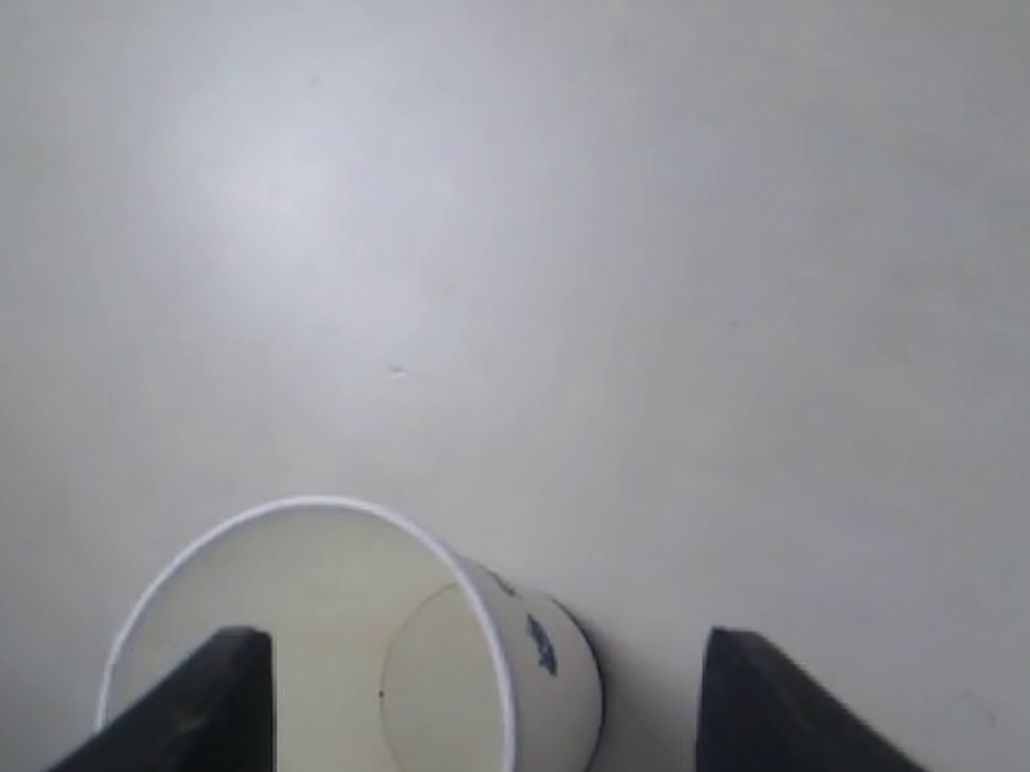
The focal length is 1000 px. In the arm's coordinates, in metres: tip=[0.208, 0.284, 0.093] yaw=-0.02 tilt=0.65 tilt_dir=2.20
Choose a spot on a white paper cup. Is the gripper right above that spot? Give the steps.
White paper cup: at (442, 689)
Going straight down, the gripper lands at: (688, 652)
Error right in the image ≈ -0.056 m
Error up in the image ≈ -0.010 m
Image right, in the arm's axes = (cos(yaw), sin(yaw)) = (cos(-0.02), sin(-0.02)) = (1.000, -0.020)
Image up, in the arm's axes = (-sin(yaw), cos(yaw)) = (0.020, 1.000)
Move = error right × image right + error up × image up = -0.056 × (1.000, -0.020) + (-0.010) × (0.020, 1.000) = (-0.056, -0.009) m
Target = tip + move = (0.208, 0.284) + (-0.056, -0.009) = (0.152, 0.275) m
Length of the move = √((-0.056)² + (-0.009)²) = 0.057 m
Lined up (within 0.02 m)? 0.057 ≥ 0.02, so no
